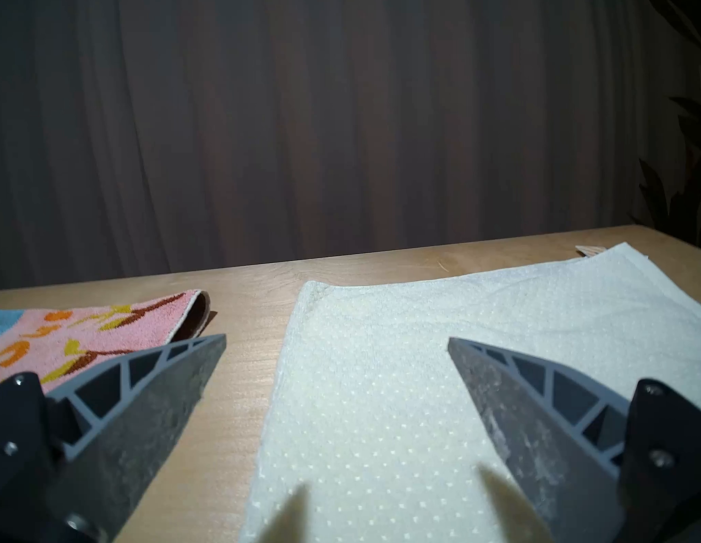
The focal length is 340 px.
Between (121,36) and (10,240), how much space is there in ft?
2.816

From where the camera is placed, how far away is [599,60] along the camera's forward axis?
0.799 metres

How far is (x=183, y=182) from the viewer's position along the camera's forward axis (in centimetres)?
95.7

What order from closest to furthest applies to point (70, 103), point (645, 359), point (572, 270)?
1. point (645, 359)
2. point (572, 270)
3. point (70, 103)

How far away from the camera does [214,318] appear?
1.101 ft

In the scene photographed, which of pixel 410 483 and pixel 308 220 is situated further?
pixel 308 220

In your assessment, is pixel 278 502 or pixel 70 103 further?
pixel 70 103

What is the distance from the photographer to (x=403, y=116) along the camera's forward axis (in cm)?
87.8

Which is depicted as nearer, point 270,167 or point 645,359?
point 645,359

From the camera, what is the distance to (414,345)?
0.813 ft

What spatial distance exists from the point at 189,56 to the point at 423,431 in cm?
107.3

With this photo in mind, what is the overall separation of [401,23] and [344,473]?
0.992m

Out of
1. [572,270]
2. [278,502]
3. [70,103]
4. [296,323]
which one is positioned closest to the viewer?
[278,502]

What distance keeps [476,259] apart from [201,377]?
37.7 centimetres

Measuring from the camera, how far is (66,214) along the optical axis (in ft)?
3.188

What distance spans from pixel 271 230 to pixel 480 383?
973 millimetres

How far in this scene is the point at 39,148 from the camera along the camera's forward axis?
89.1 centimetres

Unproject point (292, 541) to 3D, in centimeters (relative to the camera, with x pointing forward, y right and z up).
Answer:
(12.8, -2.3, -11.3)

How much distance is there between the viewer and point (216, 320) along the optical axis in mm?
333

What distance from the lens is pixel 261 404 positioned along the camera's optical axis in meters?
0.219

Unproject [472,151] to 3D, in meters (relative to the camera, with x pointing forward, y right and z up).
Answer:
(0.907, 0.346, 0.334)

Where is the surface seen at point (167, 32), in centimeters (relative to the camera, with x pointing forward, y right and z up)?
(80.3, -52.5, 68.2)

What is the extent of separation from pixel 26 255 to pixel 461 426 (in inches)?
59.50
